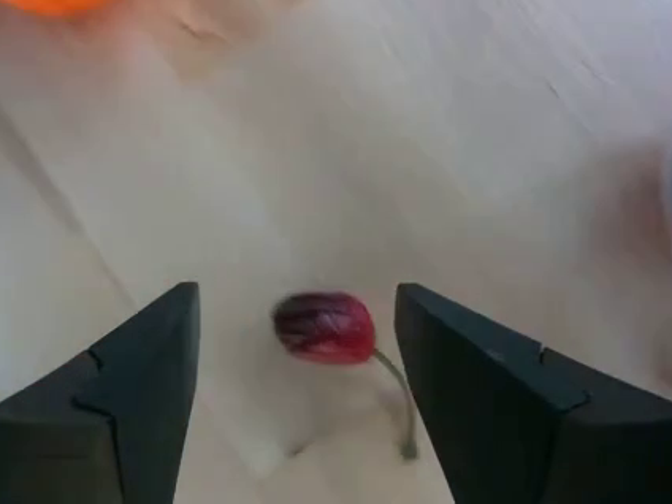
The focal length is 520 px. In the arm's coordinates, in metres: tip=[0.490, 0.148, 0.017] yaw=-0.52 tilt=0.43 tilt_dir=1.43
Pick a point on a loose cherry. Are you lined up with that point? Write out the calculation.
Loose cherry: pixel (324, 327)
Going straight down, the gripper lands at: (313, 304)
Offset right in the picture ≈ 0.002 m
Offset up in the picture ≈ -0.006 m
Picture right, in the arm's axes = (cos(yaw), sin(yaw)) = (cos(-0.52), sin(-0.52)) = (0.868, -0.497)
Picture up, in the arm's axes = (-sin(yaw), cos(yaw)) = (0.497, 0.868)
Move = offset right · picture right + offset up · picture up = 0.002 · (0.868, -0.497) + (-0.006) · (0.497, 0.868) = (-0.001, -0.006) m
Goal = tip + move = (0.490, 0.148) + (-0.001, -0.006) = (0.489, 0.142) m
Distance to move = √((-0.001)² + (-0.006)²) = 0.006 m
Lined up (within 0.02 m)? 0.006 < 0.02, so yes
